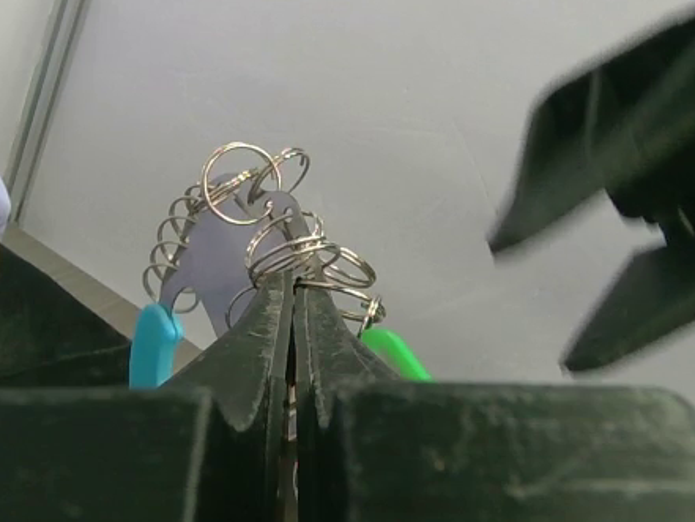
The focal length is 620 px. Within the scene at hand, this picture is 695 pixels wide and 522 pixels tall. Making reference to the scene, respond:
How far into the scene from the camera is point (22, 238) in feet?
2.601

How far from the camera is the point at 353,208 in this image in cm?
73.3

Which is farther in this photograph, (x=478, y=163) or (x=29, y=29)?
(x=29, y=29)

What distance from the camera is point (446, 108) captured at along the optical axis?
0.679m

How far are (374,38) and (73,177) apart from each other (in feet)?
1.499

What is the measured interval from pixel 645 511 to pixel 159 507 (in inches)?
0.97

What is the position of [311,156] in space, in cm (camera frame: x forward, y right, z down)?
(73.3, -4.4, -12.5)

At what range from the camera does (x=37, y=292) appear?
414 millimetres

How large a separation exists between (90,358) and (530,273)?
467 mm

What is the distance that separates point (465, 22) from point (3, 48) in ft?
1.808

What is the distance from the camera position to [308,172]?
29.07 inches

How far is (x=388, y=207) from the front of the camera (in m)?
0.722

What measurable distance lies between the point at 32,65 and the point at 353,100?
0.434 metres

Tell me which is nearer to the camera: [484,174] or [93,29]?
[484,174]

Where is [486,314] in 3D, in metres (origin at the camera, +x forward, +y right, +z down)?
(0.722, 0.156, 0.060)

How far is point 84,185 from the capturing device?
826 millimetres

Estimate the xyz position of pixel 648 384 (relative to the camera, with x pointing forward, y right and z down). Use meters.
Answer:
(0.701, 0.324, 0.132)

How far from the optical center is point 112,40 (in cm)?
76.4

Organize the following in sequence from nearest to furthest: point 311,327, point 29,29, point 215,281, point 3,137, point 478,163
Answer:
point 311,327 < point 215,281 < point 478,163 < point 29,29 < point 3,137

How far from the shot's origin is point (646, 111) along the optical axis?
0.179 meters

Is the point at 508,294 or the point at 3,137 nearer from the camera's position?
the point at 508,294

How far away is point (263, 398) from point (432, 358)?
69.0 cm

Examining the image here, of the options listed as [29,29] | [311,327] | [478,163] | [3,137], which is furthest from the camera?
[3,137]
